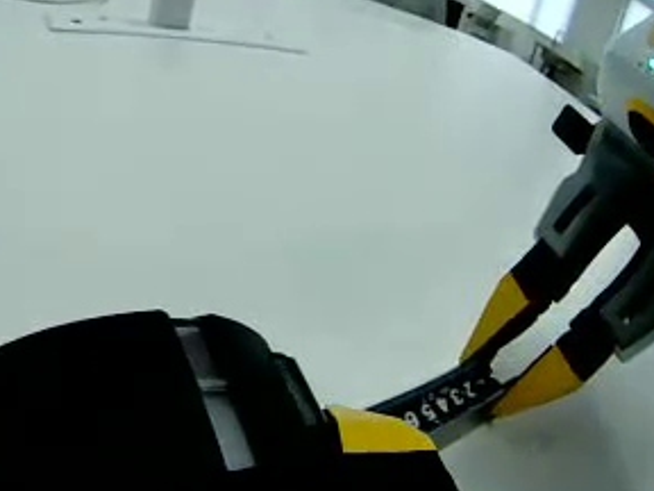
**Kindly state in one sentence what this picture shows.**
Two robotic grippers with yellow tips meet at a dark object marked with white numbers, above a plain white surface.

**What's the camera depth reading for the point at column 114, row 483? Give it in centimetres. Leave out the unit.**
6.0

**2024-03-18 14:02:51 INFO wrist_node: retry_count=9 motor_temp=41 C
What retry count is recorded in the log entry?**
The recorded retry count is 9.

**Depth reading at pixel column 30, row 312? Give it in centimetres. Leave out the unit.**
15.3

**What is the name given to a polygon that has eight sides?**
An octagon

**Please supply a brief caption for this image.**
Yellow-tipped grippers at a numbered dark strip

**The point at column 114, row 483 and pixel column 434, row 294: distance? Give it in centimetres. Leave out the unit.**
22.8

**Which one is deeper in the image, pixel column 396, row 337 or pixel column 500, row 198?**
pixel column 500, row 198

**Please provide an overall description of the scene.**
The photograph looks across a broad white surface, with a dark gripper with a yellow tip in the lower foreground. On the right, a second gripper with yellow tips reaches down towards a dark strip bearing white numerals, which lies between the two grippers. Part of a room with bright windows is visible at the upper right.

